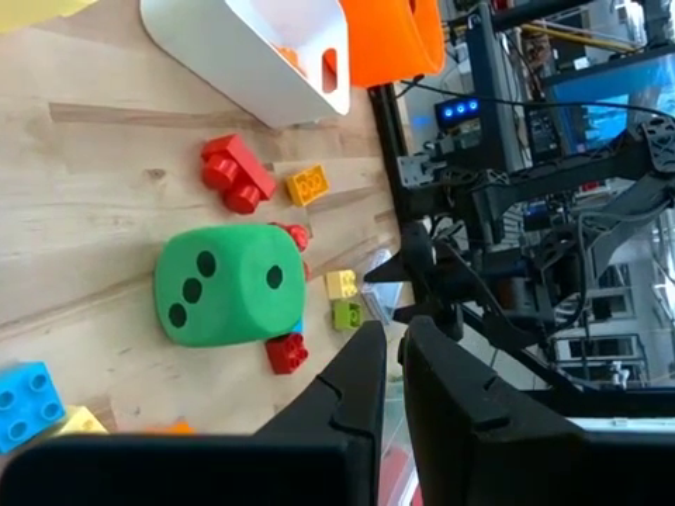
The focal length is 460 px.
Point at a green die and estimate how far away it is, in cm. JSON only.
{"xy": [228, 269], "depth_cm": 28.6}
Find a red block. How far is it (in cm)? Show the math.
Position in the image: (235, 174)
Edge pixels: (208, 142), (257, 204)
Apparent span = sqrt((257 - 208)**2 + (204 - 142)**2) = 79 px
Physical span ~ 6.4 cm
Depth = focal length * physical span / apparent span = 460 * 6.4 / 79 = 37.3 cm
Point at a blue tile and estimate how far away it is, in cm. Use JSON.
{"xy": [10, 406], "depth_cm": 21.4}
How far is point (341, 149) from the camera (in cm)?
61.9
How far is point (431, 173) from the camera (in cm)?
82.5
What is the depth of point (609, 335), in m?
4.56
